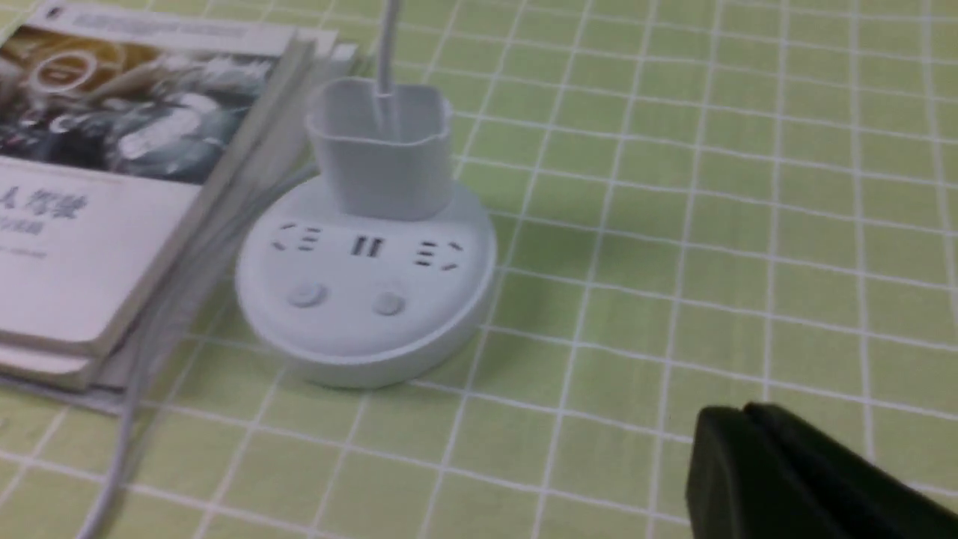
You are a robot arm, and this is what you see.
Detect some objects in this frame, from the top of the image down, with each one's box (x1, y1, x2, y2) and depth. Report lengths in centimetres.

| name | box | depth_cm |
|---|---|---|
| book | [0, 1, 316, 390] | 40.1 |
| book | [0, 32, 361, 415] | 44.5 |
| white plug adapter | [306, 78, 454, 221] | 34.1 |
| white round power strip | [235, 177, 497, 388] | 34.1 |

